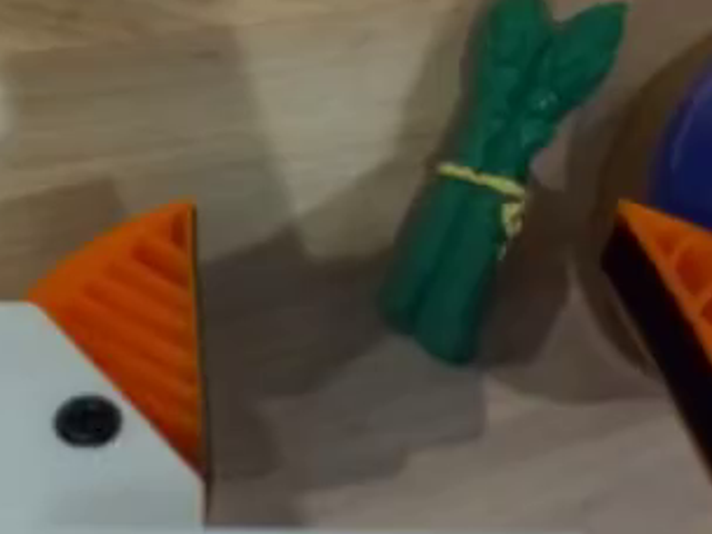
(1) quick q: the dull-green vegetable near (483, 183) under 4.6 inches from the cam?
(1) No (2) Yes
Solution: (1) No
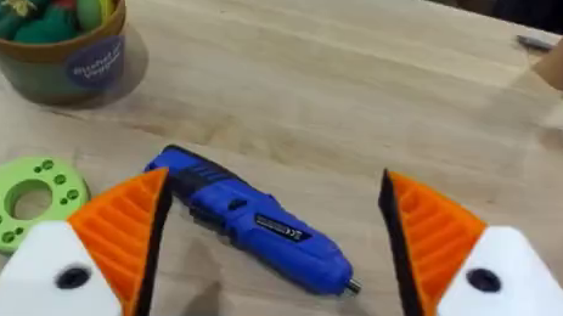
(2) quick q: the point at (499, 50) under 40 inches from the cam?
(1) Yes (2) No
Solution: (1) Yes
